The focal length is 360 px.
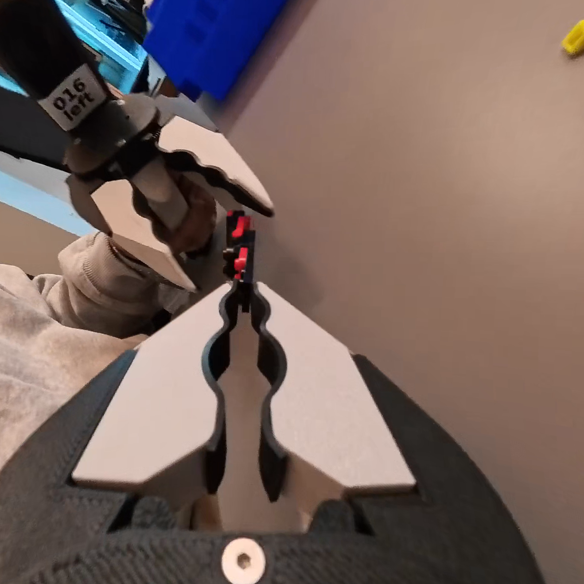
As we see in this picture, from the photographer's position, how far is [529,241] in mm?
137

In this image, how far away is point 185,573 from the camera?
44 millimetres

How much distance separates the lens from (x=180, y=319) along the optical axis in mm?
104

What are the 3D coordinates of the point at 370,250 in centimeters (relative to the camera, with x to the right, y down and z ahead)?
(3.7, -1.9, 18.7)

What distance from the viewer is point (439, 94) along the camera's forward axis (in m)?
0.195

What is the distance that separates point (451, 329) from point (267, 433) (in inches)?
3.81

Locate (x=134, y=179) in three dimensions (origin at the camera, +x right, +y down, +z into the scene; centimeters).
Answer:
(-11.2, -7.7, 24.1)

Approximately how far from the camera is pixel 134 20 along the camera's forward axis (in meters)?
1.535

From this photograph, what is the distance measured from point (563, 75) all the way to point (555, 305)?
9.1 centimetres

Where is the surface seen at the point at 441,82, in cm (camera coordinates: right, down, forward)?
(7.1, -10.2, 19.7)

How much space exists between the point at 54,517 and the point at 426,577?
57 millimetres

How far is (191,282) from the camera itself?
0.179m

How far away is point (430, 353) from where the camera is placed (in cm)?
14.5

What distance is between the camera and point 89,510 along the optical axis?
0.053 metres

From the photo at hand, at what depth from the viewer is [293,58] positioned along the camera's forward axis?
13.42 inches
